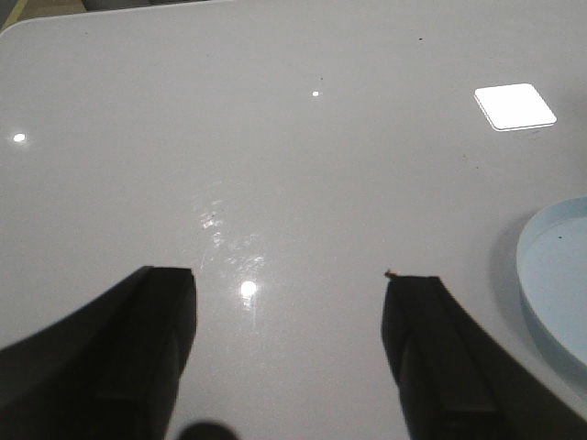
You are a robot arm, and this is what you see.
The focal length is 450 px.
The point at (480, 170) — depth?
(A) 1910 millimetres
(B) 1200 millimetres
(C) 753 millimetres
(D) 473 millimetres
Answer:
D
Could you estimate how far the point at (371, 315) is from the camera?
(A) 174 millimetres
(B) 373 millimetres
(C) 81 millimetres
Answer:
B
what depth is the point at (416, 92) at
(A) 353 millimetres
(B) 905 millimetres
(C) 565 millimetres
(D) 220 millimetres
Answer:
C
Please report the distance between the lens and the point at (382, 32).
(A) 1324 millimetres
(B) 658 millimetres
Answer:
B
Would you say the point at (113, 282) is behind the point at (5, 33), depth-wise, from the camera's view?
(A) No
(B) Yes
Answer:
A
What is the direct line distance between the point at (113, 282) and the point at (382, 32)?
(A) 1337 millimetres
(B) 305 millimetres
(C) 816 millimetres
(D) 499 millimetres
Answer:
D
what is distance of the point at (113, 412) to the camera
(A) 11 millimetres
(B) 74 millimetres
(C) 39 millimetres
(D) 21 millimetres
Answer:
B
